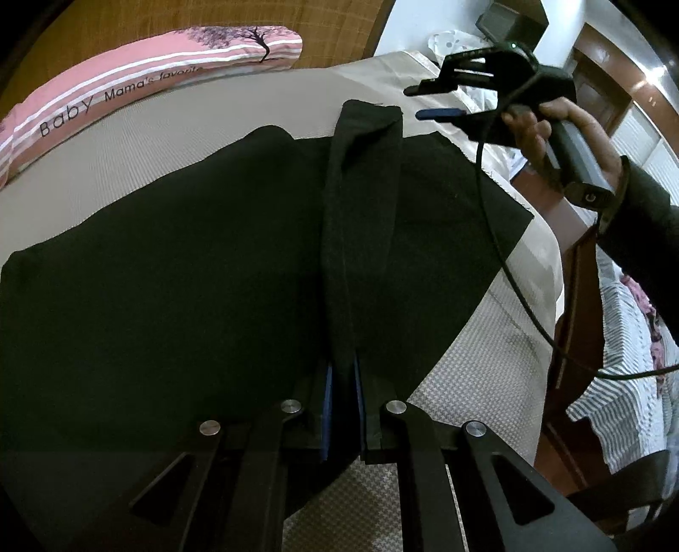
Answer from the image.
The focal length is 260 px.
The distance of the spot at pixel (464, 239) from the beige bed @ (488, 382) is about 12.0 cm.
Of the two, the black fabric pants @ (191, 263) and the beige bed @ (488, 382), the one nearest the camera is the black fabric pants.
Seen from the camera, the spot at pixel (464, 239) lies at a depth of 20.5 cm.
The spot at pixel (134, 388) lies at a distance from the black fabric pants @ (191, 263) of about 7.2 cm.
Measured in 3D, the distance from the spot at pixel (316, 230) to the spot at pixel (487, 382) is 15.2 cm.
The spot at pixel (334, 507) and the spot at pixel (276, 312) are 10.2 cm apart.
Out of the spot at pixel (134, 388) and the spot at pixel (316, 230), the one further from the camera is the spot at pixel (316, 230).
